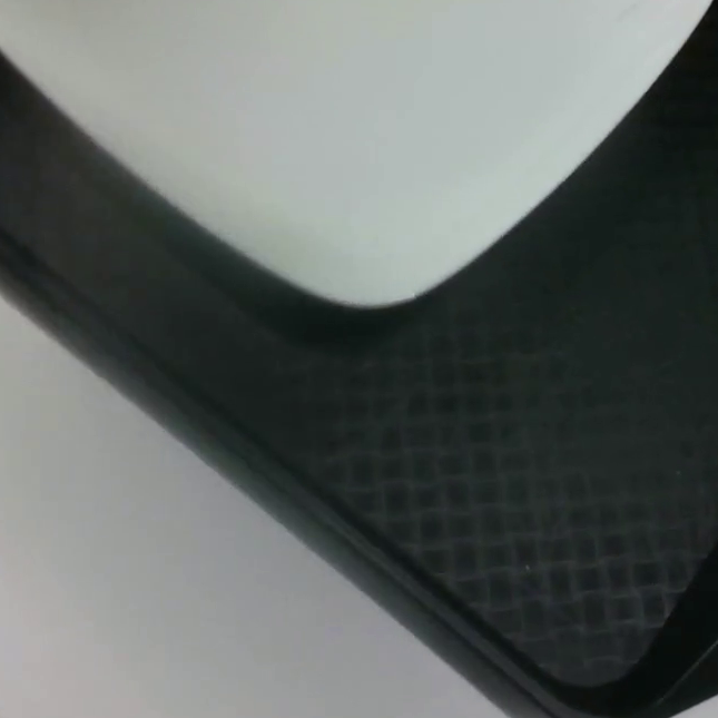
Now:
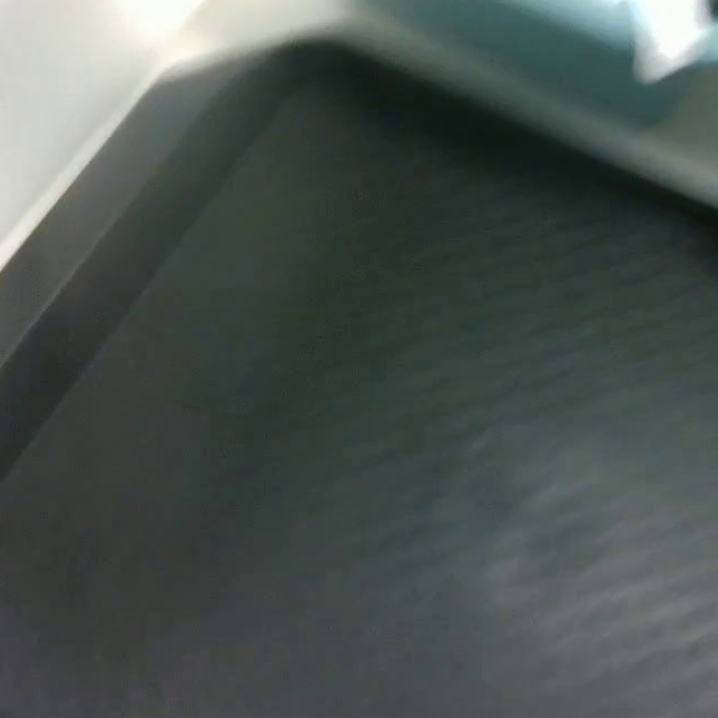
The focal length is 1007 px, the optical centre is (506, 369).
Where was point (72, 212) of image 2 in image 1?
out of view
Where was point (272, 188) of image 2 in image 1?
out of view
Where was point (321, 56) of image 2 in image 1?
out of view
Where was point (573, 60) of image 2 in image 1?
out of view
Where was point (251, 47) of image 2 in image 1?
out of view
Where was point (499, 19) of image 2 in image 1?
out of view
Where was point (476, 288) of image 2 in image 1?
out of view
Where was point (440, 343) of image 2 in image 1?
out of view
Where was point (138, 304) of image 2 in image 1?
out of view
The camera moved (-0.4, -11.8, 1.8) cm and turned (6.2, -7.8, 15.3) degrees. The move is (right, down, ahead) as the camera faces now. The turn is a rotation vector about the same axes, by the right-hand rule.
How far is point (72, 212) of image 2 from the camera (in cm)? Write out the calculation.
Match in image 1: out of view, so can't triangulate
Estimated depth ≈ 40.8 cm
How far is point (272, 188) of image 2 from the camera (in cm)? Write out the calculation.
Match in image 1: out of view, so can't triangulate
Estimated depth ≈ 45.2 cm
